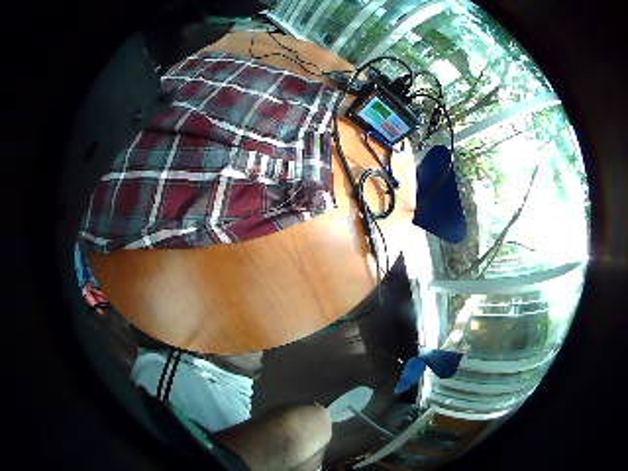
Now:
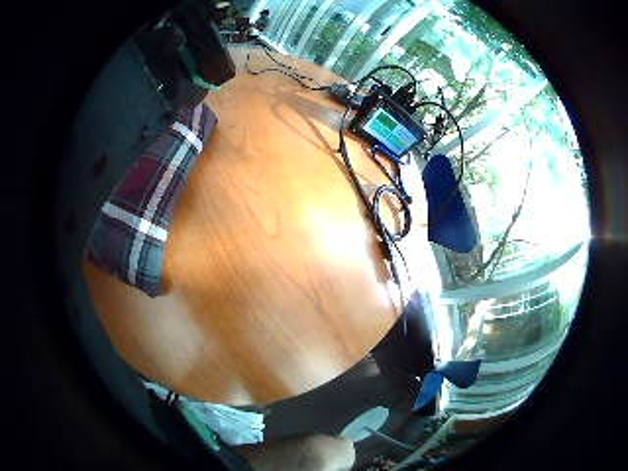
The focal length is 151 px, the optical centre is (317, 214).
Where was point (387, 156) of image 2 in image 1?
[380, 141]
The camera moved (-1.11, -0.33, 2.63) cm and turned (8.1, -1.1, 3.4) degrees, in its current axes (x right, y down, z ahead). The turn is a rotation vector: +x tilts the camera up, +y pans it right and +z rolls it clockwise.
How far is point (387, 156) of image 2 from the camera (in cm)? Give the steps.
Match in image 1: (380, 141)
Lens distortion: too large to triangulate
Depth ≈ 29.8 cm
